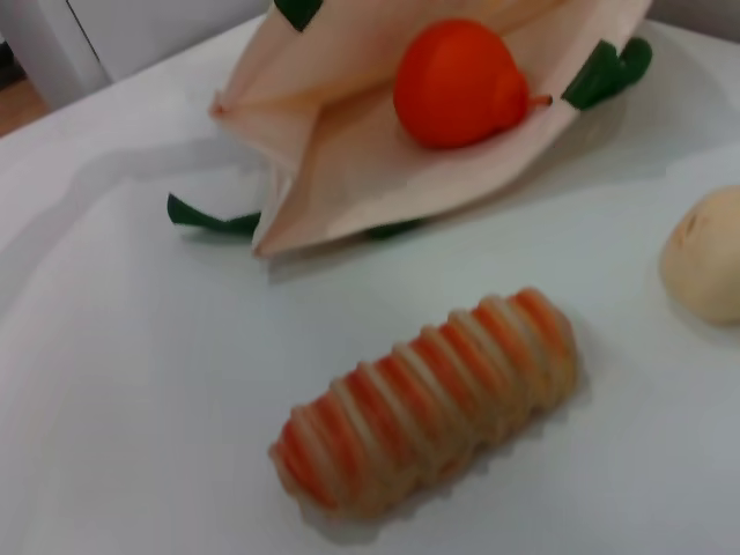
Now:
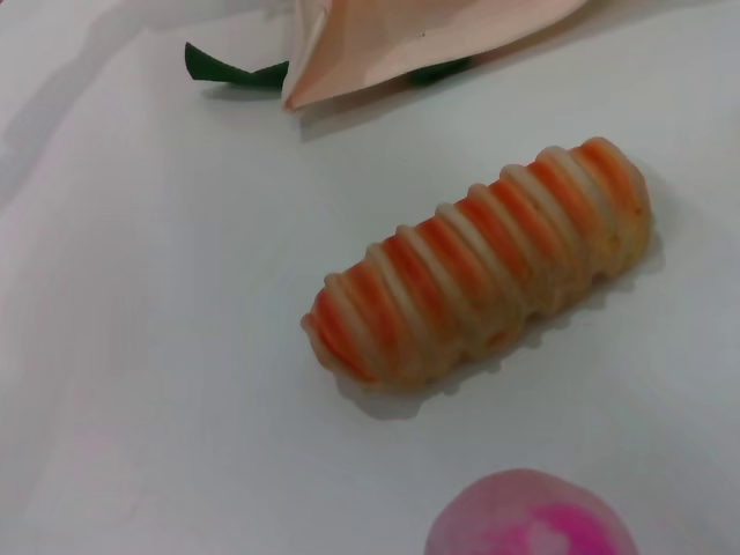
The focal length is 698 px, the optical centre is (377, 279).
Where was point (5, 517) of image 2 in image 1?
out of view
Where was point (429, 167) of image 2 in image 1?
[387, 308]
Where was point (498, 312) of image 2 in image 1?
[449, 442]
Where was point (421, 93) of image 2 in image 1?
[379, 242]
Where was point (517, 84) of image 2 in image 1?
[463, 238]
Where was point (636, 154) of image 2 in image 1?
[565, 301]
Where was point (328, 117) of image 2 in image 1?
[296, 262]
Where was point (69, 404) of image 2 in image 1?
[39, 535]
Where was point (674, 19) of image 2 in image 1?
[594, 186]
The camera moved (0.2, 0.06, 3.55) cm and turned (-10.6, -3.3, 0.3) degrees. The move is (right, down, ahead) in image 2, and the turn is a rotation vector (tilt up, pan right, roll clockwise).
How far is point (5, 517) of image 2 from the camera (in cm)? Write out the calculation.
In image 1: out of view, so can't triangulate
Estimated depth ≈ 30.0 cm
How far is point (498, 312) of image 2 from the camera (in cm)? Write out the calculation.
In image 1: (449, 442)
Lens distortion: small
Corrected for the turn = (449, 442) rotated by (10.6, 3.3, -0.3) degrees = (488, 310)
Disparity in x = 488 - 498 = -10 px
Pixels from centre = 488 - 377 = 111 px
Depth = (focal length × move right - pixels from centre × move ahead) / disparity = (698 × 0.2 - 111 × 3.55) / (-10) = (139.6 - 394.05) / (-10) = -254.45 / (-10) = 25.4 cm
